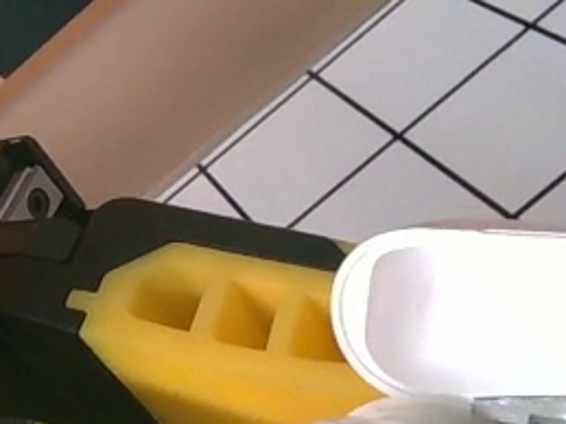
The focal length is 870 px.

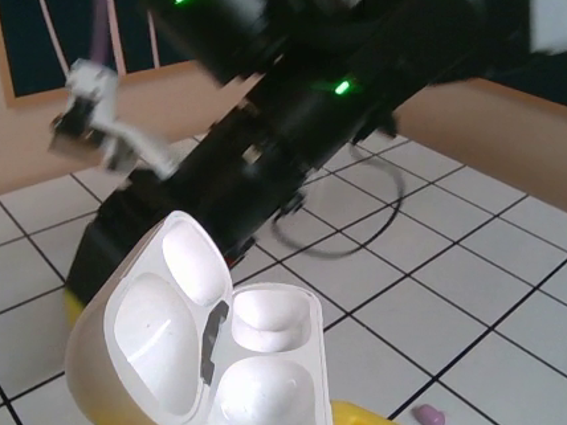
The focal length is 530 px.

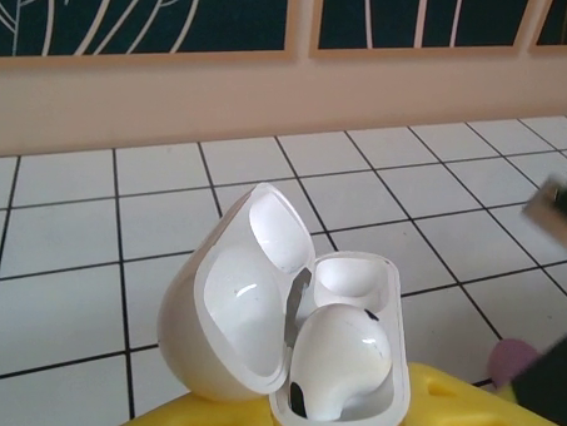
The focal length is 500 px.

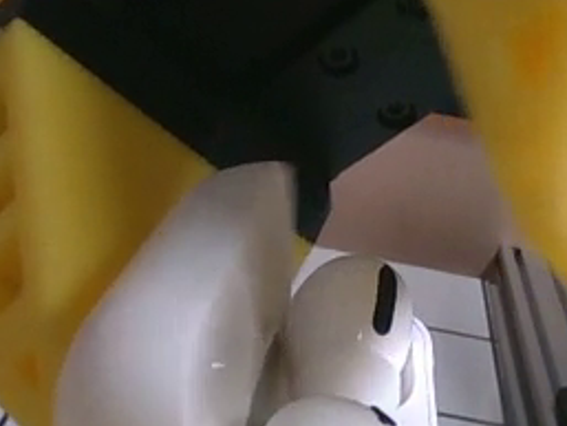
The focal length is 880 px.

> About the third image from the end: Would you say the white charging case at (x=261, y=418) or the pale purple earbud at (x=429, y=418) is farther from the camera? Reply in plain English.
It's the pale purple earbud.
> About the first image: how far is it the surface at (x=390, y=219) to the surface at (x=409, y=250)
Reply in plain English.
Close to 16.0 in.
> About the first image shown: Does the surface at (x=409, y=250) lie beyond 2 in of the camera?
Yes
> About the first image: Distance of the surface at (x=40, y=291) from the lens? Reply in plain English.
About 4.8 in from the camera.
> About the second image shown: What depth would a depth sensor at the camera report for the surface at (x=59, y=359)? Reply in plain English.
Maybe 16.9 in.
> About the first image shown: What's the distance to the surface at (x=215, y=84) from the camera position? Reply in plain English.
The depth is 26.5 in.
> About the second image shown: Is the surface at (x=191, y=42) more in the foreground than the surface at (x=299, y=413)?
No
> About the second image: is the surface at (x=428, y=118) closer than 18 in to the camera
No
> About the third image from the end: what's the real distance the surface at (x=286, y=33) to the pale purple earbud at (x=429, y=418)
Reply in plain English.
My estimate is 12.6 in.
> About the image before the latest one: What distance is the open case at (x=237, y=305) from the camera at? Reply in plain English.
3.0 in or so.
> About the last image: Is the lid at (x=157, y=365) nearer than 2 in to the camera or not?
No
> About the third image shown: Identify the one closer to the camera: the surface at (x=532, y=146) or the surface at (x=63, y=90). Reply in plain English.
Closer: the surface at (x=63, y=90)
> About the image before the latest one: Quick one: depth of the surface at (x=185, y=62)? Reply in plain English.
Somewhere near 22.7 in.
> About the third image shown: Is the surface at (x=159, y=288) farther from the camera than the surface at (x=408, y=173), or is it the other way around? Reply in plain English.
It would be the surface at (x=408, y=173).
